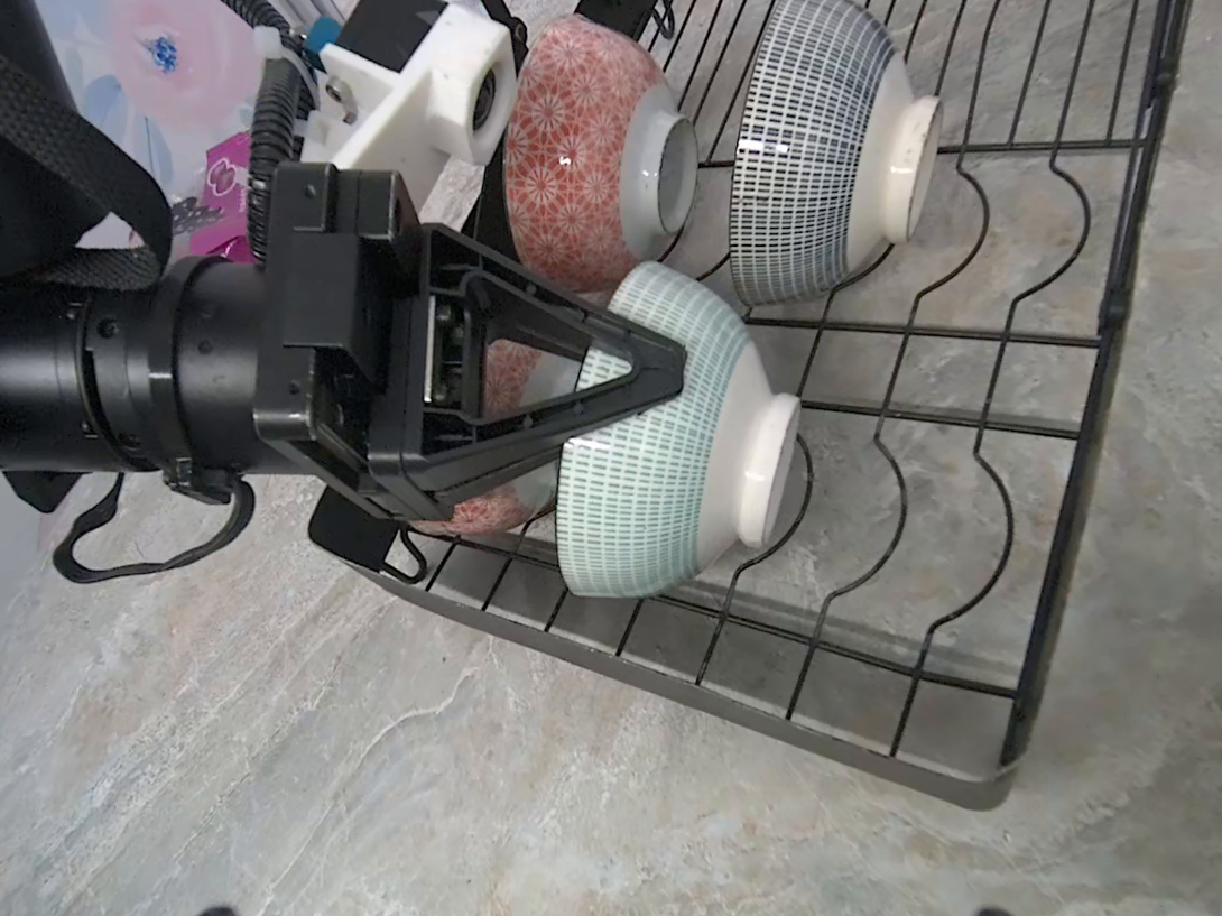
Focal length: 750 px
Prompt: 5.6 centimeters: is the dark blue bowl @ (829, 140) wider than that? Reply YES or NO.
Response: YES

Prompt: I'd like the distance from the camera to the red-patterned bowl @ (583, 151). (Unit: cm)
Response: Roughly 32.1 centimeters.

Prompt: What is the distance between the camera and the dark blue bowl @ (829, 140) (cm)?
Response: About 27.3 centimeters from the camera.

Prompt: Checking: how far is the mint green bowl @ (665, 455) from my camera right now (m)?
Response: Approximately 0.228 meters.

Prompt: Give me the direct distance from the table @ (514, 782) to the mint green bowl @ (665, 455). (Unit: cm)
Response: My estimate is 17.2 centimeters.

